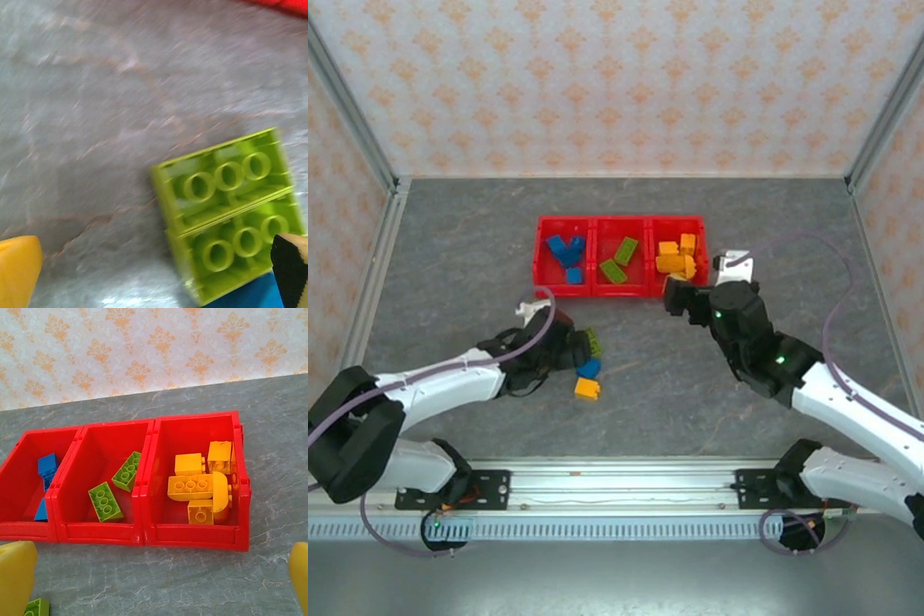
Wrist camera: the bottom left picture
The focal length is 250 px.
Of the orange bin at pixel 196,529 and the tray at pixel 115,532, which is nearer to your fingertips? Answer: orange bin
